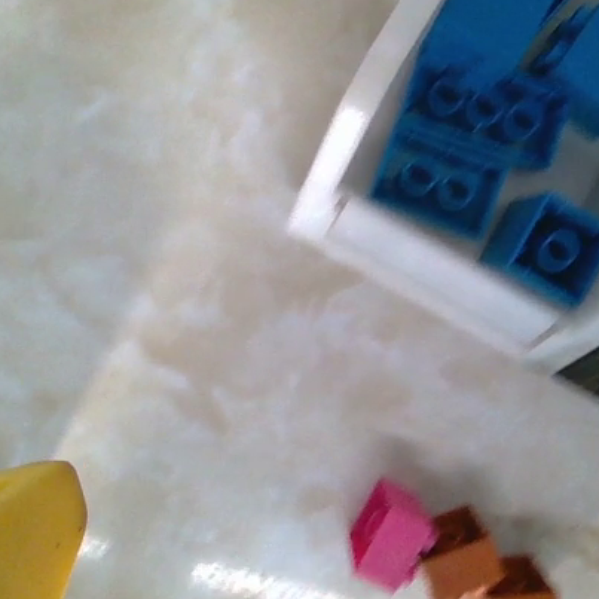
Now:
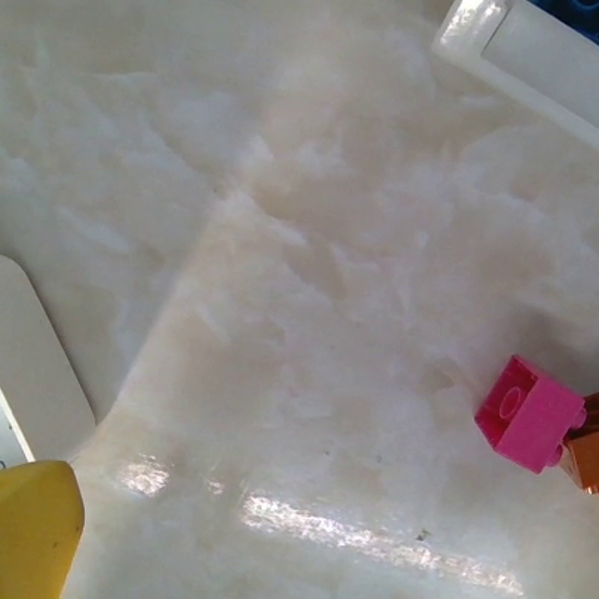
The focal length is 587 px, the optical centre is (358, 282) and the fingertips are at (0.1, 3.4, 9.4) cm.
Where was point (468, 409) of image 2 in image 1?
[341, 528]
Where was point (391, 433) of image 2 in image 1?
[271, 553]
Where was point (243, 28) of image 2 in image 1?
[127, 200]
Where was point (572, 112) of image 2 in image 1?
[406, 284]
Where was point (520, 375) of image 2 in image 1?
[380, 501]
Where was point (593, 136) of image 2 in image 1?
[426, 302]
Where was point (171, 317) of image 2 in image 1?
[66, 457]
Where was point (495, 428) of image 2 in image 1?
[360, 549]
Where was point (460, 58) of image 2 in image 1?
[307, 238]
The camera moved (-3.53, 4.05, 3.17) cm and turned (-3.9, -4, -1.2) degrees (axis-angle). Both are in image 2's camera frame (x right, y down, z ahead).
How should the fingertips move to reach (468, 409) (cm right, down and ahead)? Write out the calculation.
In image 1: (341, 528)
Lens distortion: small
Corrected for the turn = (341, 528) rotated by (3.9, 4, 1.2) degrees = (377, 482)
Disparity in x = 377 - 468 = -91 px
Pixels from centre = 377 - 358 = 19 px
Depth = (focal length * move right - pixels from centre * move ahead) / disparity = (587 * (-3.53) - 19 * 3.17) / (-91) = (-2072.11 - 60.23) / (-91) = -2132.34 / (-91) = 23.4 cm
Right of the camera = (x - centre x) * depth / focal length = (468 - 358) * 23.4 / 587 = 4.4 cm
Down from the camera = (y - centre y) * depth / focal length = (409 - 282) * 23.4 / 587 = 5.1 cm
From the fingertips = (right, down, depth) - fingertips = (4.4, 5.1, 23.4) - (0.1, 3.4, 9.4) = (4.3, 1.7, 14.0) cm
Is that point where the fingertips would close? no
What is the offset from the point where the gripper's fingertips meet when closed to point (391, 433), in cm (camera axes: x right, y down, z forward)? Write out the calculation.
In image 1: (271, 553)
Lens distortion: small
Corrected for the turn = (271, 553) rotated by (3.9, 4, 1.2) degrees = (309, 503)
Disparity in x = 309 - 391 = -82 px
Pixels from centre = 309 - 358 = -49 px
Depth = (focal length * move right - pixels from centre * move ahead) / disparity = (587 * (-3.53) - (-49) * 3.17) / (-82) = (-2072.11 - (-155.33)) / (-82) = -1916.78 / (-82) = 23.4 cm
Right of the camera = (x - centre x) * depth / focal length = (391 - 358) * 23.4 / 587 = 1.3 cm
Down from the camera = (y - centre y) * depth / focal length = (433 - 282) * 23.4 / 587 = 6.0 cm
From the fingertips = (right, down, depth) - fingertips = (1.3, 6.0, 23.4) - (0.1, 3.4, 9.4) = (1.2, 2.6, 14.0) cm
Is that point where the fingertips would close? no
